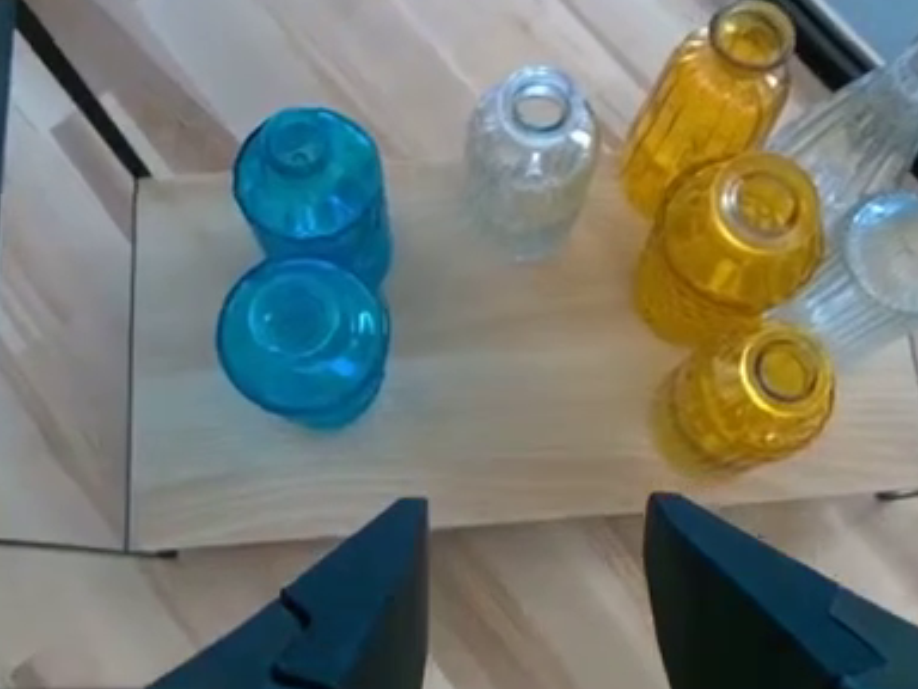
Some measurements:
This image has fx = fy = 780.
Could you estimate how far the yellow vase at (747,395) is from the camera? Answer: 30.2cm
the yellow vase at (747,395), width Answer: 5.3cm
